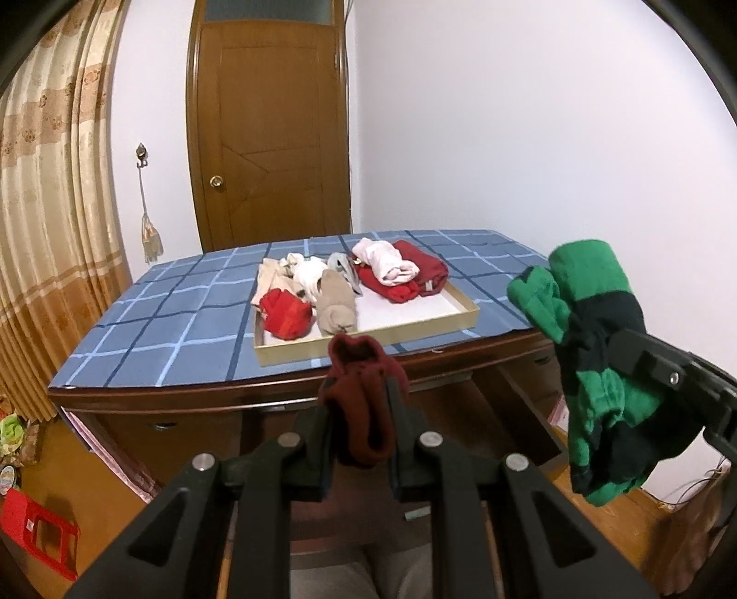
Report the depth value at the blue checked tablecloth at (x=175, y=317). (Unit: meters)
0.432m
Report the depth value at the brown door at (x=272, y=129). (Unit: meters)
1.200m
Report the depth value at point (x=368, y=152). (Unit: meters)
1.430m
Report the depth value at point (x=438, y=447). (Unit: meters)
0.074m
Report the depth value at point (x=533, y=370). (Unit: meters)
0.515m
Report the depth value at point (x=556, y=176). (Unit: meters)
0.605m
